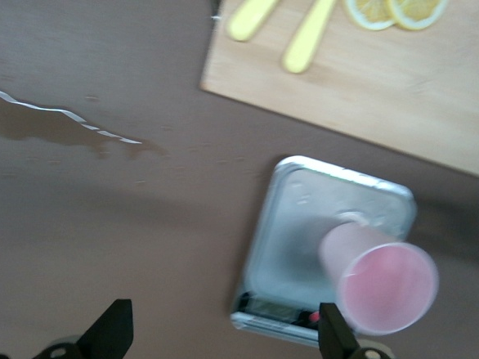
Alignment to the spill near x=19, y=120, two components please: lateral and vertical.
=> left 0.222 metres / up 0.129 metres
How far must I push the gripper forward so the fingertips line up with the spill near x=19, y=120?
=> 0.168 metres
